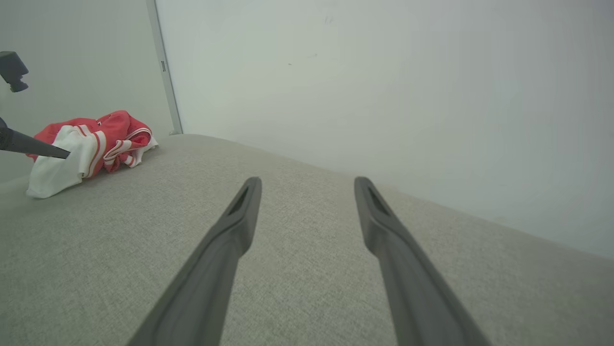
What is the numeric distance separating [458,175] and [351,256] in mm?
361

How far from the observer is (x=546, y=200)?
38.7cm

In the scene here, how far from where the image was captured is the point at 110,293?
7.04 inches

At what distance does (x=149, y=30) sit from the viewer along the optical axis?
821mm

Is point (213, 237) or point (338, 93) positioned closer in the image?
point (213, 237)

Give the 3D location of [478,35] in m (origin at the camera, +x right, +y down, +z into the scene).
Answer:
(0.284, -0.222, 0.370)

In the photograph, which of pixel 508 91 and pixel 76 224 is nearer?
pixel 76 224

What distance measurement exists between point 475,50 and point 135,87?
1.02 metres

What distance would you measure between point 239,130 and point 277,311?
0.70 meters

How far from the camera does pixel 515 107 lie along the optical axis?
373mm

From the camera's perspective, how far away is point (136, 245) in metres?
0.22

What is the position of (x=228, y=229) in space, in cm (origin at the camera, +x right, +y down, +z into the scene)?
(-2.6, 2.0, 8.0)

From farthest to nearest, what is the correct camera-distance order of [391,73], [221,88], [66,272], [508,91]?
[221,88] → [391,73] → [508,91] → [66,272]

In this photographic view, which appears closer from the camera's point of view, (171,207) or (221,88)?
(171,207)

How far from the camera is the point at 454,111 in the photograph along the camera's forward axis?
425mm

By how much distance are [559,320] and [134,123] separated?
0.60m

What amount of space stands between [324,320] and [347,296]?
26 mm

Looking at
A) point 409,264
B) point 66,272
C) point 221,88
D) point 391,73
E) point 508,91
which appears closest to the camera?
point 409,264

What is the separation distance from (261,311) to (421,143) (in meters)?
0.44

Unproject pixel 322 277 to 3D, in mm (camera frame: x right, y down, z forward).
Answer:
(14, 89, 195)

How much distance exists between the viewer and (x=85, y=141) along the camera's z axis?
33.0cm

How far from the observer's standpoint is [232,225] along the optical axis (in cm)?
8.1

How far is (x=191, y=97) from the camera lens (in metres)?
0.89
